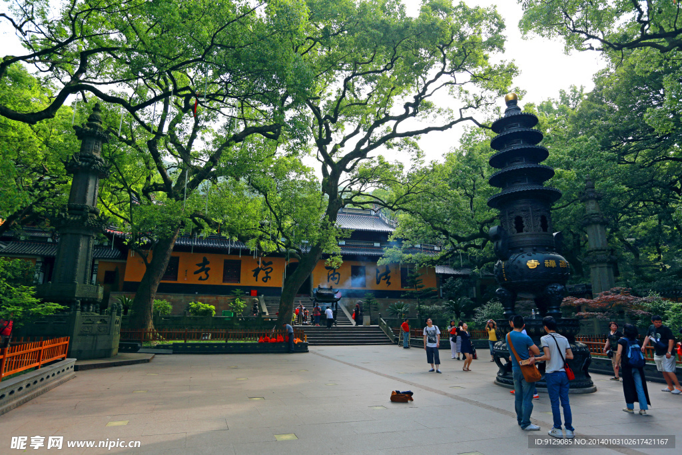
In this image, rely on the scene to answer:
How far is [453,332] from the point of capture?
13508 millimetres

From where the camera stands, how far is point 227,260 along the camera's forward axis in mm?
26891

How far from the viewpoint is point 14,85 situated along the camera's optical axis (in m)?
12.0

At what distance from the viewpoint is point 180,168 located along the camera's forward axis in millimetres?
14344

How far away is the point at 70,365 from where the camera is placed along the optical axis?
8484mm

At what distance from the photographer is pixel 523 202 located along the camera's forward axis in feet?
28.6

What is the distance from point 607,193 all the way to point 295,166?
46.6ft

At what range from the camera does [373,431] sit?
15.4ft

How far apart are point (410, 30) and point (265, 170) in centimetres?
791

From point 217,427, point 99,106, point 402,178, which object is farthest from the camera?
point 402,178

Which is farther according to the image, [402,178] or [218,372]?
[402,178]

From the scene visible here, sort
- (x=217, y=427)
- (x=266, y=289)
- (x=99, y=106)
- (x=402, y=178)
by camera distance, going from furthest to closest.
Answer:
1. (x=266, y=289)
2. (x=402, y=178)
3. (x=99, y=106)
4. (x=217, y=427)

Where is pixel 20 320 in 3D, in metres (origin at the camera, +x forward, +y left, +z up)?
(9.47, 8.00, -2.31)

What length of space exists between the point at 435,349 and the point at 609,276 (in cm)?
976

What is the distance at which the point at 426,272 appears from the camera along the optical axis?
30.8 m

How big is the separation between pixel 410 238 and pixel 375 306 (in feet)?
21.2

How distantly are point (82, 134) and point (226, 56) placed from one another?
18.5ft

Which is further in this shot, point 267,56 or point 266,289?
point 266,289

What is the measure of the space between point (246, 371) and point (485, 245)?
16.3 meters

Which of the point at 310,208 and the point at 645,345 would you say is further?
the point at 310,208

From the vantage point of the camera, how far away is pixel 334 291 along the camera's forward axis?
1015 inches

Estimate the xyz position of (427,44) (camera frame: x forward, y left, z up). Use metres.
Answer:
(14.72, -3.37, 7.10)

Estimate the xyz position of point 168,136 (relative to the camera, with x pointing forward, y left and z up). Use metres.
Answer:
(13.98, 6.37, 3.34)
